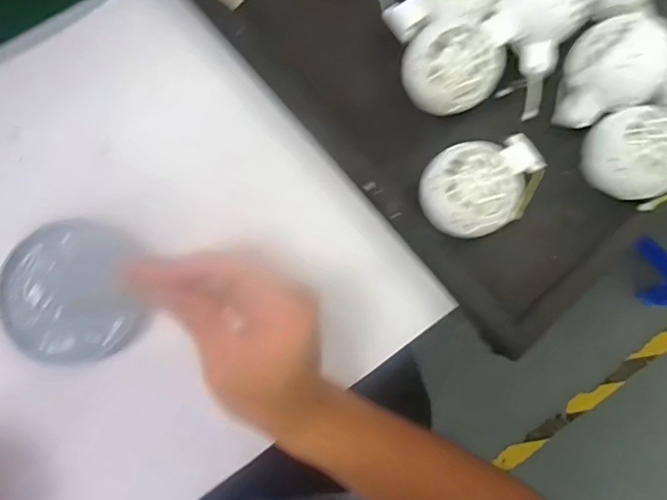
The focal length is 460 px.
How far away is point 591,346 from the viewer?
1.059 meters

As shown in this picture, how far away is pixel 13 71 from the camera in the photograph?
1.237 ft

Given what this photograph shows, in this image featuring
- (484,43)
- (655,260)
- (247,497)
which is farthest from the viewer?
(655,260)

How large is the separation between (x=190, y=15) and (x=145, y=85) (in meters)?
0.073

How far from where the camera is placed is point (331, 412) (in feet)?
0.958

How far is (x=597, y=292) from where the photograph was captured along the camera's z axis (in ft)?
3.541

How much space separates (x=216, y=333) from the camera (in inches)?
9.44

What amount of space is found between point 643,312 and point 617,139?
935 mm

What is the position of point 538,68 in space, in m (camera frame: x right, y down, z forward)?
(0.148, -0.131, 0.335)

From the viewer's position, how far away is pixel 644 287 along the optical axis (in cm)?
110.0

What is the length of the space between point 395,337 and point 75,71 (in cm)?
34.9

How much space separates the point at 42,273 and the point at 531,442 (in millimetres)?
1026

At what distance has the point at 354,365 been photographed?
1.115 feet

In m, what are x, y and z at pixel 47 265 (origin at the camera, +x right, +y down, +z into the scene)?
(-0.206, 0.011, 0.332)

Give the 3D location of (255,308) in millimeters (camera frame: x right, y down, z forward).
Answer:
(-41, 30, 240)

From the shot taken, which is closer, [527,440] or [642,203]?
[642,203]

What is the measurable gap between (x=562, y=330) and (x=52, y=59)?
3.495 feet

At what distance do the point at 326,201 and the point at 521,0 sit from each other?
0.197 m

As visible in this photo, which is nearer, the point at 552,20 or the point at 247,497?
the point at 552,20

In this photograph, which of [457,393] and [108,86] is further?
[457,393]

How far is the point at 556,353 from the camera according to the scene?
1051mm

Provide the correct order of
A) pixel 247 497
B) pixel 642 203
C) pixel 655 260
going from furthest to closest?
pixel 655 260 > pixel 247 497 > pixel 642 203

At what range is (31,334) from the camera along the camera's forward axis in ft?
1.053
